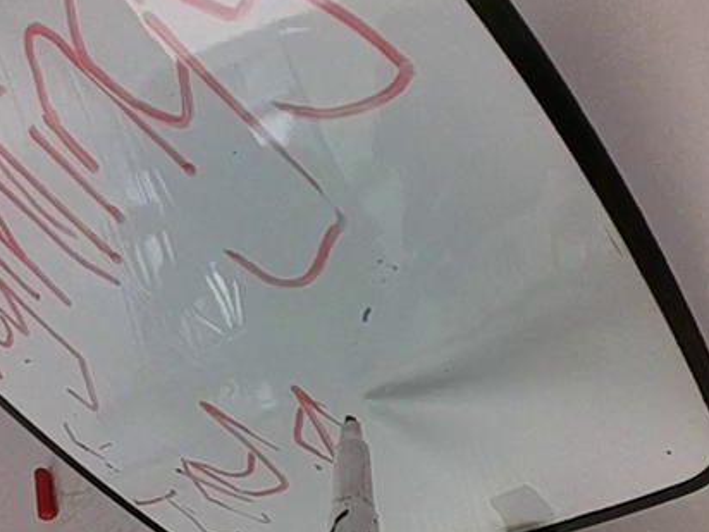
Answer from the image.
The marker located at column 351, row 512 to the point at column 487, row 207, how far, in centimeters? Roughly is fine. 7
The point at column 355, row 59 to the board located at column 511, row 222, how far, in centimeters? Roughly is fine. 4
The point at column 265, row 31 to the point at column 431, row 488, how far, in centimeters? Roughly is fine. 13
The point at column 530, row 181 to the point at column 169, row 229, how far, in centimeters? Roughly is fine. 8
